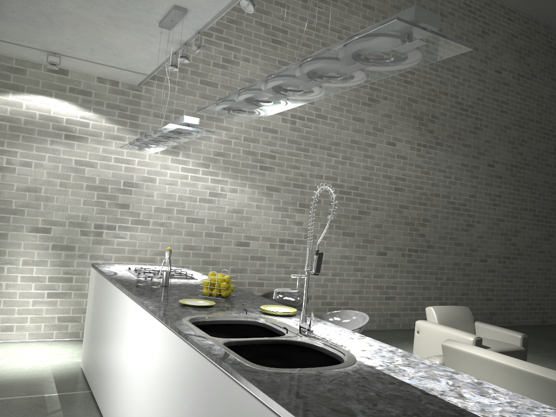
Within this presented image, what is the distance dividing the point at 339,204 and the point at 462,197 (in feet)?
8.82

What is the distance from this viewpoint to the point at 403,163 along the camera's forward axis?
7.79m

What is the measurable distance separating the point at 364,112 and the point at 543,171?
4.62m

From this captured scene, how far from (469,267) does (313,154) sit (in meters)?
3.82

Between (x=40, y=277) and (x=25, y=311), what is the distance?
1.27 feet

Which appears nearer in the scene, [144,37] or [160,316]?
[160,316]

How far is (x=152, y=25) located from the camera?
386 cm

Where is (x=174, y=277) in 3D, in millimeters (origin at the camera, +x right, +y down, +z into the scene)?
(-849, 564, 3953)

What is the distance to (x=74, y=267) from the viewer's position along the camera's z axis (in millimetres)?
5396

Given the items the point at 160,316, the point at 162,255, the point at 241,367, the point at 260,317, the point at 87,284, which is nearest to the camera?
the point at 241,367

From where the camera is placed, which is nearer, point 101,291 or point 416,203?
point 101,291

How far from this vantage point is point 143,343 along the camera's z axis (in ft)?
8.92

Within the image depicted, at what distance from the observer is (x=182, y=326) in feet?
7.45

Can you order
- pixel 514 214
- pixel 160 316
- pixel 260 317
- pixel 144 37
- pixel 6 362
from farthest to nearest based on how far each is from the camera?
pixel 514 214
pixel 6 362
pixel 144 37
pixel 260 317
pixel 160 316

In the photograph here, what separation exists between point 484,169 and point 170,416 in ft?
26.2

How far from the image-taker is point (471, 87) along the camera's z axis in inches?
337

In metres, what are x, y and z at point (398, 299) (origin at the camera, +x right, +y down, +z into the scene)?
(1.95, 1.47, 7.78)

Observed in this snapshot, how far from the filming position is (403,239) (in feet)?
25.6

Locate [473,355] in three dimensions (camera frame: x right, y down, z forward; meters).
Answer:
(1.47, 1.11, 3.62)

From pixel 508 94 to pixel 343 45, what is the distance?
8852 millimetres

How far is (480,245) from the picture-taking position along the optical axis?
28.6 ft

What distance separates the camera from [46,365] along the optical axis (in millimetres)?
4491

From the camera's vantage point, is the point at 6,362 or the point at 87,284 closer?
the point at 6,362
